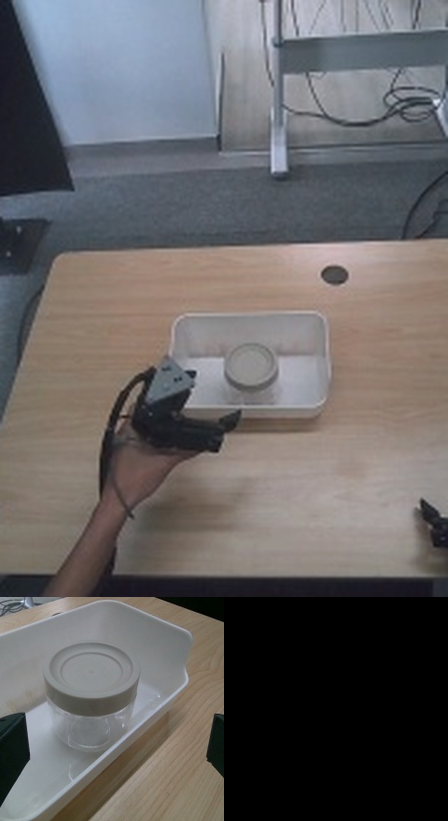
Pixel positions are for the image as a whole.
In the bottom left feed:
Distance (the surface at x=57, y=668, the surface at x=187, y=810) (centimeters): 16.8
the surface at x=31, y=626 observed depth (centimeters): 20.2
line length the surface at x=118, y=657 to the surface at x=31, y=626 (centimeters): 9.8
nearer of the surface at x=118, y=657 and the surface at x=91, y=771: surface at x=91, y=771
the surface at x=51, y=787 z distance from camera (centimeters): 18.6
lens-to-surface at x=25, y=750 distance (centimeters): 8.6
distance from camera to the surface at x=187, y=810 (centimeters): 18.4
the surface at x=57, y=668 z-depth (centimeters): 16.2
